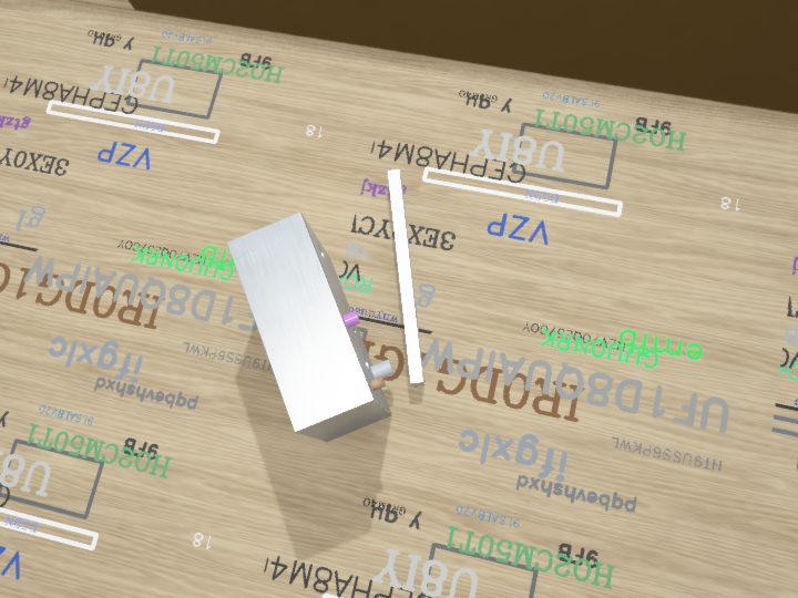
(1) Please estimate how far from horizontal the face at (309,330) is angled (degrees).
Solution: 0
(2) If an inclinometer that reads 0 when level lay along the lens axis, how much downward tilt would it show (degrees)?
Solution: 75
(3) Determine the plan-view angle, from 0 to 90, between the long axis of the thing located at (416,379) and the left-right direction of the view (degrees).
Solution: 84
